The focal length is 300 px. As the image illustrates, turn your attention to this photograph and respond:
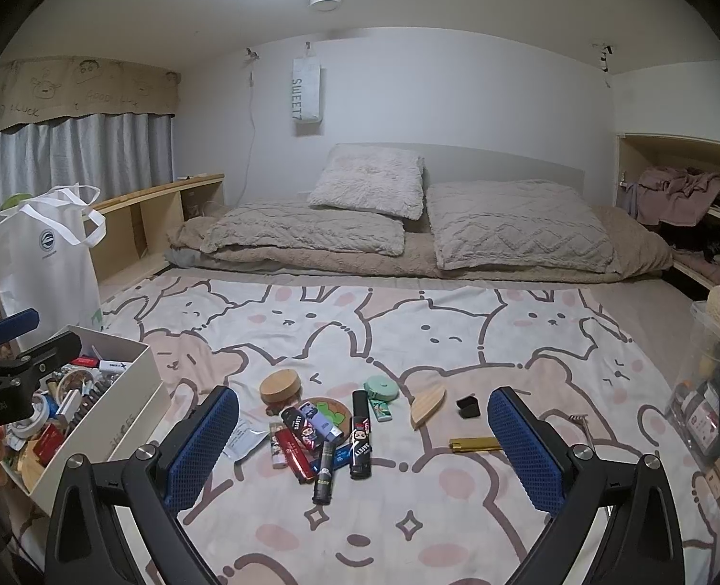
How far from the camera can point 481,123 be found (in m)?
1.02

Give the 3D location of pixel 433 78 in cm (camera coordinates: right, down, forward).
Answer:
(29.8, -89.1, 96.3)

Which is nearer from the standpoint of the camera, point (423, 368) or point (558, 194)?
point (423, 368)

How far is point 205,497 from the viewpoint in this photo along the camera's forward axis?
0.25 metres

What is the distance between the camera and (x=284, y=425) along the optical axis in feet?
1.20

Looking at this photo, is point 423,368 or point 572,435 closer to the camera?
point 572,435

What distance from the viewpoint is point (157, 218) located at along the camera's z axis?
982 millimetres

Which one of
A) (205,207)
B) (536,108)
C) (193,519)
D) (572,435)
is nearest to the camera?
(193,519)

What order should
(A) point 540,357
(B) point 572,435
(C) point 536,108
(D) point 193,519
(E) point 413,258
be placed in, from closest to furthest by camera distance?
(D) point 193,519
(B) point 572,435
(A) point 540,357
(E) point 413,258
(C) point 536,108

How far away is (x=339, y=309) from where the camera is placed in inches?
26.37

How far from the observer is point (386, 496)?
0.27 meters

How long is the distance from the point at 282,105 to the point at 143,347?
1159mm

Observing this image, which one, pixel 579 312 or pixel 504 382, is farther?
pixel 579 312

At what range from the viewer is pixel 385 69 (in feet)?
3.18

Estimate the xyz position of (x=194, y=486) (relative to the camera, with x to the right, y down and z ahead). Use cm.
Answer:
(-5.0, 5.7, 6.4)

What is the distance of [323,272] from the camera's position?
87.9 centimetres

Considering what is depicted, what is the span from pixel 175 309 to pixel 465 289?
75.2 cm

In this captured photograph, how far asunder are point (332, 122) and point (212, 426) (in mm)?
1273

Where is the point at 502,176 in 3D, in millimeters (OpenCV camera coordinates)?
(612, -508, 1100)

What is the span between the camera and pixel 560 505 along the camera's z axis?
0.05 meters

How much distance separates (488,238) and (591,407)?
23.31 inches

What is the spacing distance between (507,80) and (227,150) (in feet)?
4.30

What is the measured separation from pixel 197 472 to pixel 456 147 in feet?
4.24
